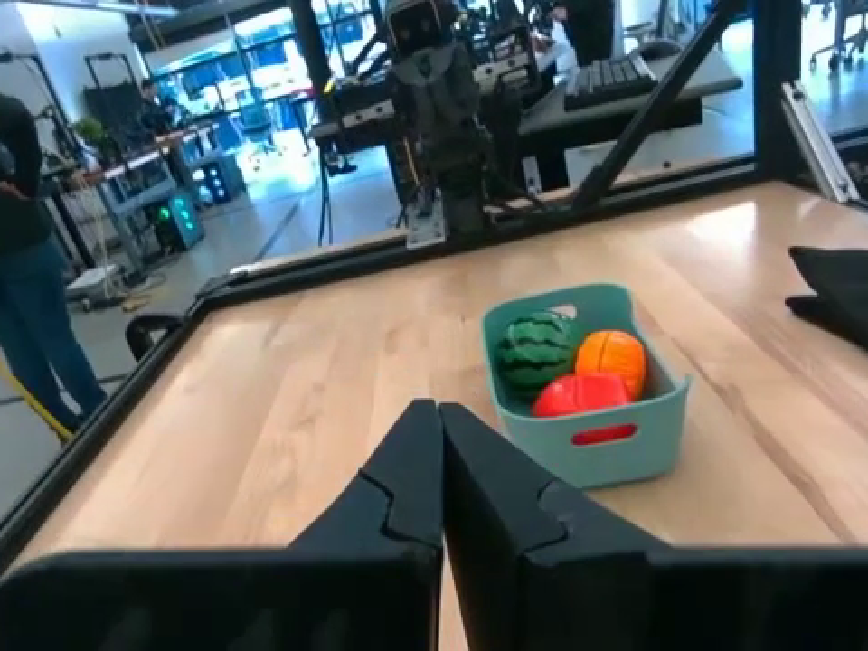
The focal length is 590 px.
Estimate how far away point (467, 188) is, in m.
0.715
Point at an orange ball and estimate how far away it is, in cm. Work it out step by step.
Location: (612, 353)
Endpoints: (583, 344), (643, 372)
Span in the image = √((643 - 583)² + (372 - 344)²) = 66 px
True span ≈ 3.9 cm
Distance = focal length × true span / span in the image = 590 × 3.9 / 66 = 34.9 cm
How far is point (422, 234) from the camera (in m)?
0.772
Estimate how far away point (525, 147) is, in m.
1.068
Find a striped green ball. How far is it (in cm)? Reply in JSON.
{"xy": [536, 346], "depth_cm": 38.0}
